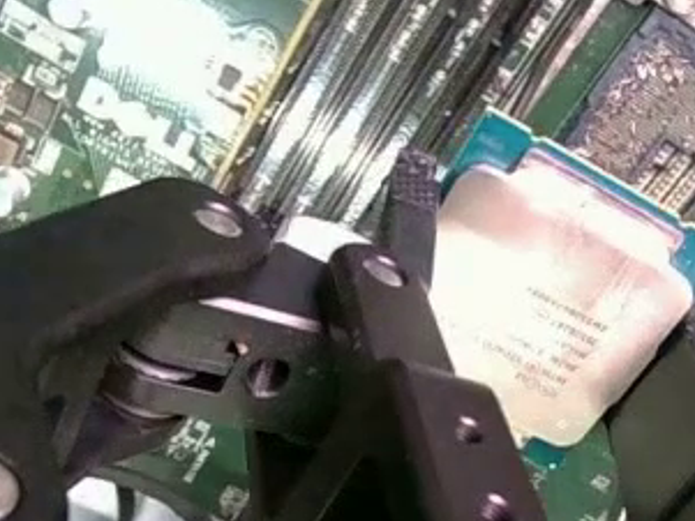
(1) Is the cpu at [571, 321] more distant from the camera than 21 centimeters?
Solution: no
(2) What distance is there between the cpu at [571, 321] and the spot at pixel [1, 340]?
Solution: approx. 9.0 centimeters
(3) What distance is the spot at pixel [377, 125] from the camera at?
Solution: approx. 19.4 centimeters
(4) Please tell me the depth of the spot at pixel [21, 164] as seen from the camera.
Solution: approx. 21.4 centimeters
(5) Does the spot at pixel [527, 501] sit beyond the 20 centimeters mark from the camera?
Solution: no
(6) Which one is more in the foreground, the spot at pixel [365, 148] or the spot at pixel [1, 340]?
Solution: the spot at pixel [1, 340]
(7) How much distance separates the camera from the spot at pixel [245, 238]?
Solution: approx. 10.9 centimeters
